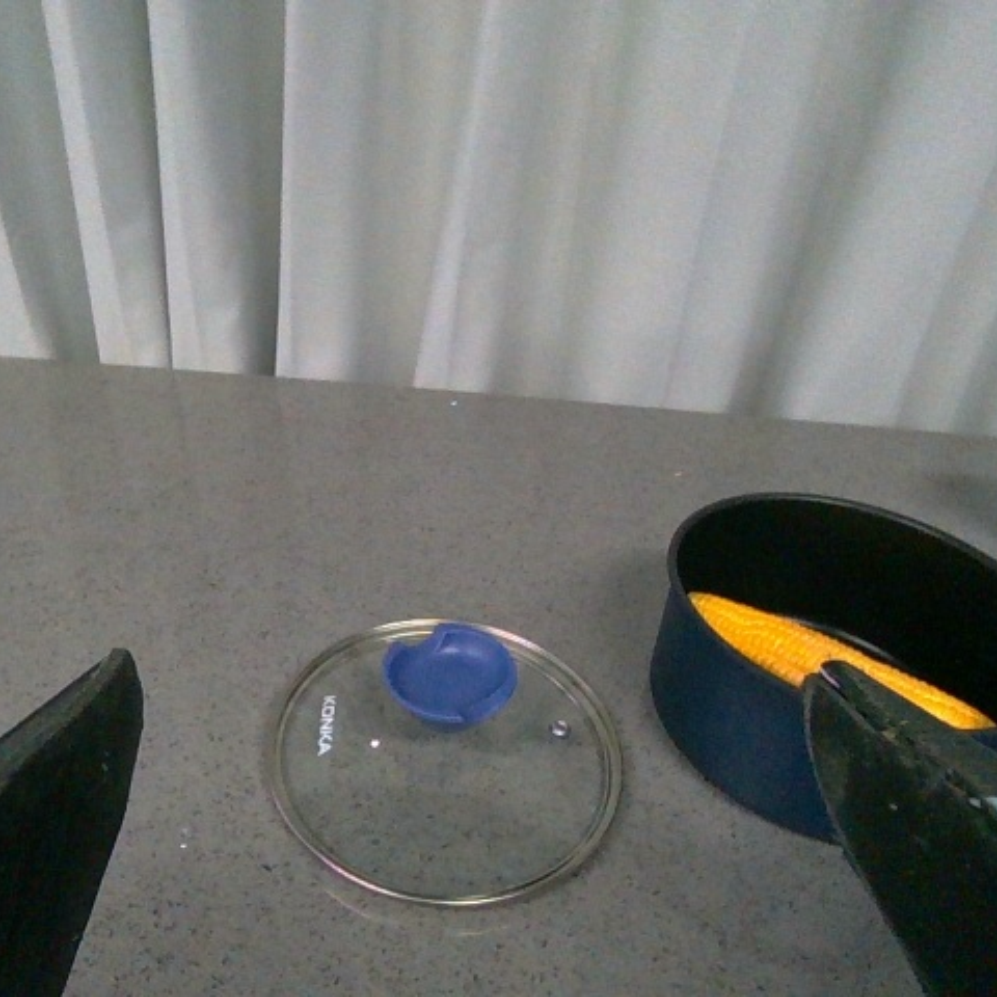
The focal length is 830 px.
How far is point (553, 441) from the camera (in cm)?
67.7
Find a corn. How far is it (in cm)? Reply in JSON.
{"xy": [775, 642], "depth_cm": 38.2}
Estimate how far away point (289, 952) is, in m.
0.32
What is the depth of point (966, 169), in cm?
59.1
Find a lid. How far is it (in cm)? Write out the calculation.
Position in the image: (447, 759)
Edges: (271, 740), (619, 786)
Span in pixels = √((619 − 271)² + (786 − 740)²) = 351 px
True span ≈ 16.6 cm
Depth = focal length × true span / span in pixels = 830 × 16.6 / 351 = 39.3 cm
